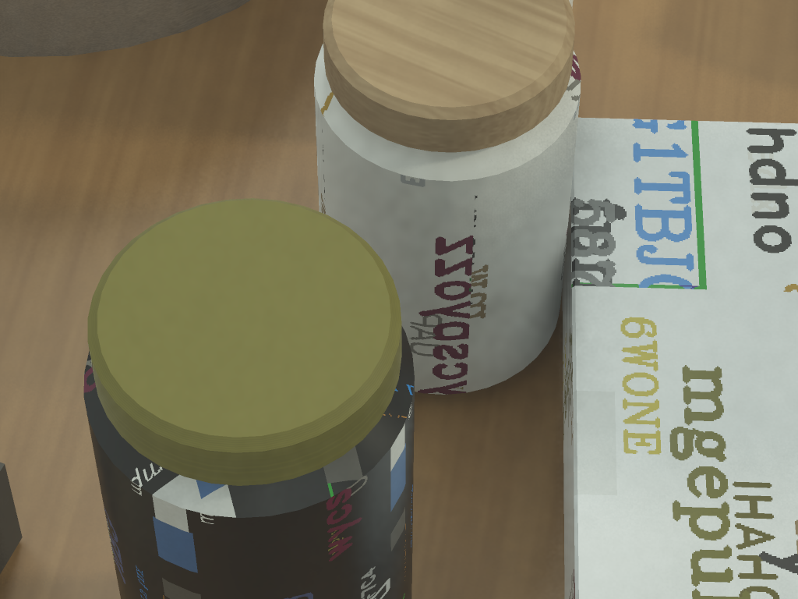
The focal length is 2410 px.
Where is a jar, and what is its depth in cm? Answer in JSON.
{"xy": [252, 409], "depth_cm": 43.1}
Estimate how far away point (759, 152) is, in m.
0.612
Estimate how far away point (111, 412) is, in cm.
44.2
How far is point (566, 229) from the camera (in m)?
0.594
